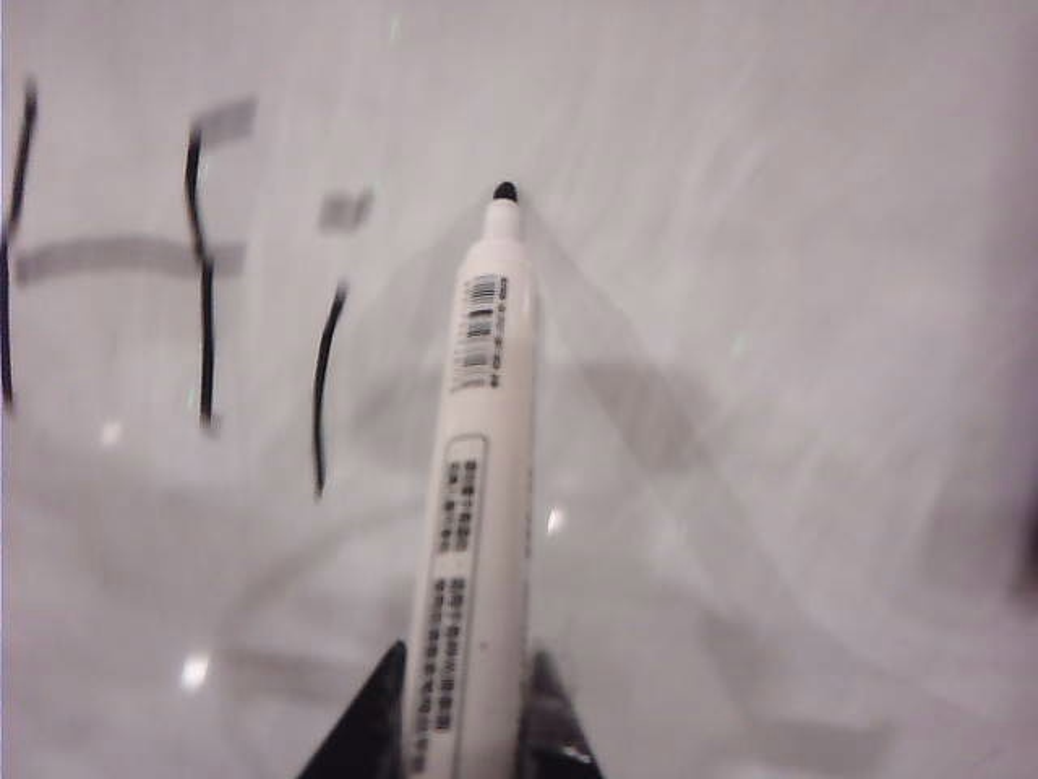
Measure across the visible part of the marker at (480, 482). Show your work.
Physical size ~ 1.5 cm
Edges: (429, 478), (533, 487)
Size in the image = sqrt((533 - 429)**2 + (487 - 478)**2) = 104 px
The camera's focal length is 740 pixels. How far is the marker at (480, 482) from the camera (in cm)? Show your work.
Depth = focal length * physical size / size in the image = 740 * 1.5 / 104 = 10.7 cm
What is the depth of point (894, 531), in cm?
16.1
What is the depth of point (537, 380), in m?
0.17
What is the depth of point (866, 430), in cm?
15.3
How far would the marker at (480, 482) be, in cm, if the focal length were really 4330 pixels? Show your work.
Depth = focal length * physical size / size in the image = 4330 * 1.5 / 104 = 62.5 cm
